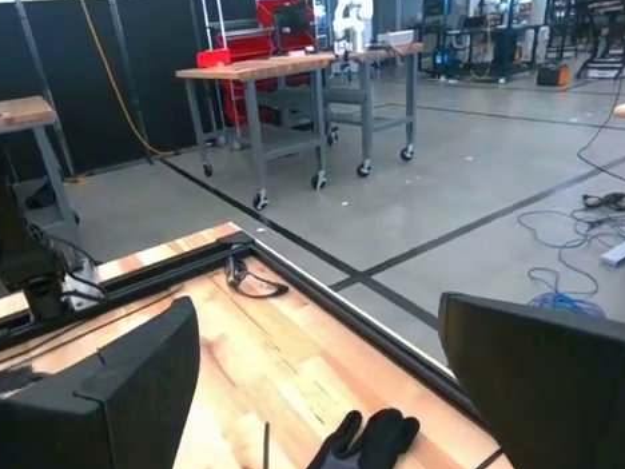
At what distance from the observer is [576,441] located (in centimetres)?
7.4

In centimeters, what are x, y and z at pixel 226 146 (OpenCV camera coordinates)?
(-94.8, -95.9, 465.8)

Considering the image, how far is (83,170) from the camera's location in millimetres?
4113

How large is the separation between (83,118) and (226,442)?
428.1 centimetres

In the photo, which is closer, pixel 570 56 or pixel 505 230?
pixel 505 230

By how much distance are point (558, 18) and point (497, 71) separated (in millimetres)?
952

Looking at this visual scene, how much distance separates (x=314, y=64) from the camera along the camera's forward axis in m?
3.202

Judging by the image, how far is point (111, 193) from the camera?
3.816 m

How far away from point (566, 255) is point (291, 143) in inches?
81.02

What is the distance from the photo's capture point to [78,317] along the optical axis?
685mm

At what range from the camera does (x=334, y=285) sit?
2274 millimetres

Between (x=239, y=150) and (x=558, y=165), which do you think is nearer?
(x=558, y=165)

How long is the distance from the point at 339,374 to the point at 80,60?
14.061 ft

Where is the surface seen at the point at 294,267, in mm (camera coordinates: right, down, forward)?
(-34, 59, 760)

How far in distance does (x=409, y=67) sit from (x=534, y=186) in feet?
4.587

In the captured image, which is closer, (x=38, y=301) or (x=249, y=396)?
(x=249, y=396)

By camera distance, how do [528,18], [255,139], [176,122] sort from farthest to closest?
[528,18], [176,122], [255,139]

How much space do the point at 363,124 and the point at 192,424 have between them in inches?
132.31

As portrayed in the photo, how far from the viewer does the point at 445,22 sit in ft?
19.961

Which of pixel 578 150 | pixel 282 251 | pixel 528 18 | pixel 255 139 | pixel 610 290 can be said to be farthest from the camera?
pixel 528 18

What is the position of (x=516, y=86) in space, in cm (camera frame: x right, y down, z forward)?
(282.9, -207.3, 625.6)

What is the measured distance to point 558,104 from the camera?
5.278m

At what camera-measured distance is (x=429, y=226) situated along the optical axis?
280.0cm
